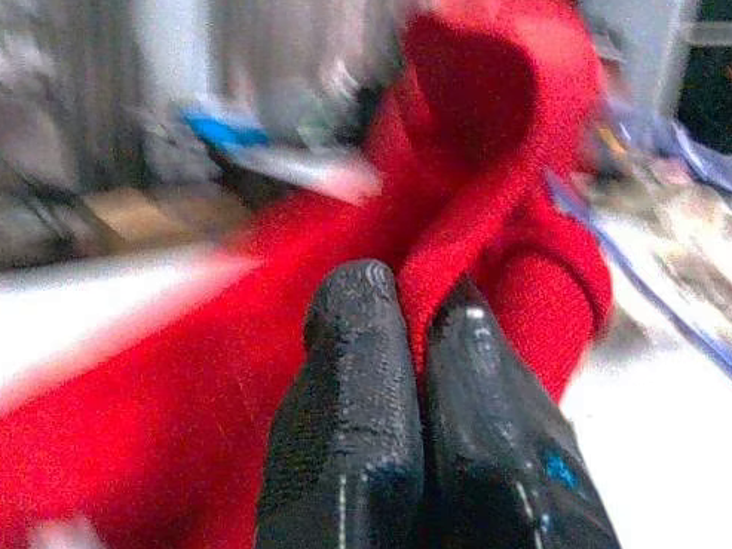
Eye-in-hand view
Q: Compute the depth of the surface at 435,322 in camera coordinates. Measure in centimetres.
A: about 7.7cm
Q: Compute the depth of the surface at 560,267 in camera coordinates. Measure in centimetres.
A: about 10.7cm
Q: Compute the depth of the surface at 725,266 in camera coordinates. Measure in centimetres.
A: about 73.8cm
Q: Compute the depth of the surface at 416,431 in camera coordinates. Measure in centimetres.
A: about 6.2cm
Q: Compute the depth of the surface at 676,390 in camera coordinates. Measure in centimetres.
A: about 56.9cm
